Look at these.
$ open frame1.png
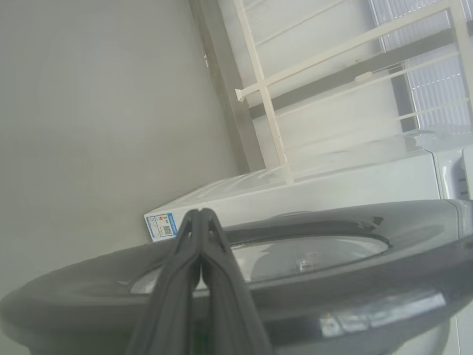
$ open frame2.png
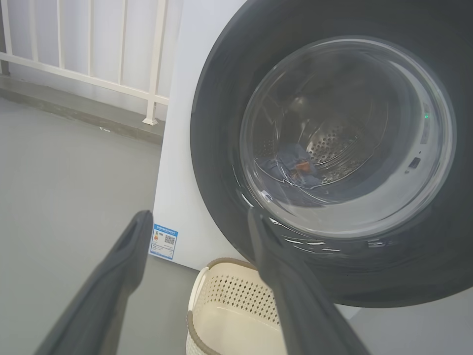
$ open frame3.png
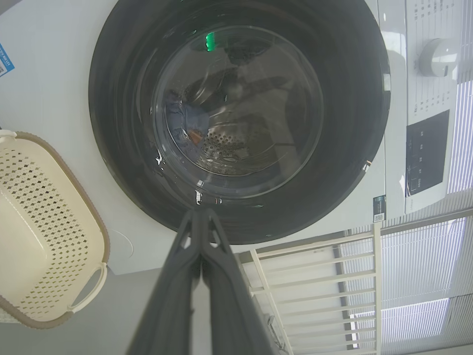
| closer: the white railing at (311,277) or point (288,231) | point (288,231) |
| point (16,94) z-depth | 348 mm |
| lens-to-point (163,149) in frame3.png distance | 414 mm |
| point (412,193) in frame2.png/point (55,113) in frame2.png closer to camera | point (412,193) in frame2.png |
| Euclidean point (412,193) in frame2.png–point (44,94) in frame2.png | 1569 mm |
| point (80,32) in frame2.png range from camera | 1018 mm |
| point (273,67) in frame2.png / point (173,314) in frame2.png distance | 530 mm |
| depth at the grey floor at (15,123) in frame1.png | 426 mm |
